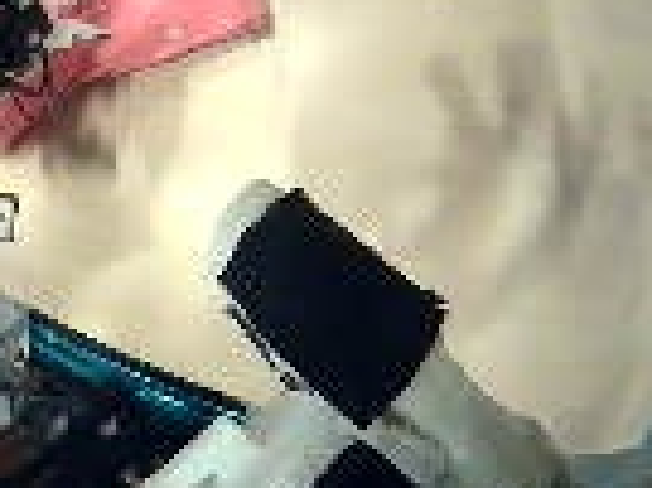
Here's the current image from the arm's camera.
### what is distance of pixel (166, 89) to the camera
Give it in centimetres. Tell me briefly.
Approximately 25.5 centimeters.

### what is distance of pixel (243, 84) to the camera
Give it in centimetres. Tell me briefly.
Approximately 25.1 centimeters.

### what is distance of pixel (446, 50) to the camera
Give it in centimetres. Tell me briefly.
Approximately 23.7 centimeters.

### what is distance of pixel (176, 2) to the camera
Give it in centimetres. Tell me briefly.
Approximately 19.8 centimeters.

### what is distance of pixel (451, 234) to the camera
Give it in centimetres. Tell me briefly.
Approximately 26.9 centimeters.

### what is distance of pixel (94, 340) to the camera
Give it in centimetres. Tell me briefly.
Approximately 38.3 centimeters.

